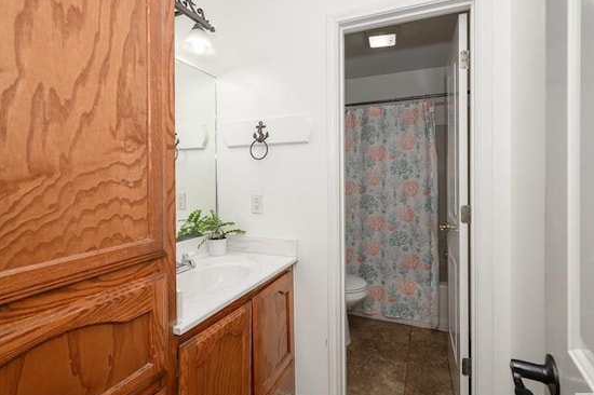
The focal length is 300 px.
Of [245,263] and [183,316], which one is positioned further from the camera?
[245,263]

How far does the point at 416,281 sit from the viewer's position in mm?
2648

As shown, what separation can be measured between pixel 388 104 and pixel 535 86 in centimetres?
171

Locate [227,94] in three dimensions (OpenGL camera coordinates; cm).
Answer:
(-42, 62, -182)

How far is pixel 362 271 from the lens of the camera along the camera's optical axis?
111 inches

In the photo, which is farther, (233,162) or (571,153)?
(233,162)

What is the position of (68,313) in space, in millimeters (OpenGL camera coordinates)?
(-467, -239, -627)

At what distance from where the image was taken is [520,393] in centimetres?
48

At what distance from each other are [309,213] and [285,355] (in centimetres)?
76

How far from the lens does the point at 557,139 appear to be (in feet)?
1.59

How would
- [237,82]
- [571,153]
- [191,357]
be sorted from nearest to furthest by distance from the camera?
[571,153], [191,357], [237,82]

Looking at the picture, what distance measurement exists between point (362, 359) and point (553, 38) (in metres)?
2.14

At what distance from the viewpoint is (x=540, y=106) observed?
3.43 ft

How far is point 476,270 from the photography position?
129cm

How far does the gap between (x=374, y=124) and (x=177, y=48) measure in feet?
5.85

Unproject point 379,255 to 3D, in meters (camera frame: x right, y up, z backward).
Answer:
(0.79, -0.55, -2.77)

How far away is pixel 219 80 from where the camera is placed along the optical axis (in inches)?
72.3

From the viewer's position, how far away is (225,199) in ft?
6.02

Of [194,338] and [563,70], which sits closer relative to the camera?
[563,70]

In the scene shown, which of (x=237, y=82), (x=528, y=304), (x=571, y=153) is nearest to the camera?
(x=571, y=153)

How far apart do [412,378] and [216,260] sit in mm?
1458

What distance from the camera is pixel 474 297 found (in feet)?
4.26

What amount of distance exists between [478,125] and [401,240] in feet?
5.28
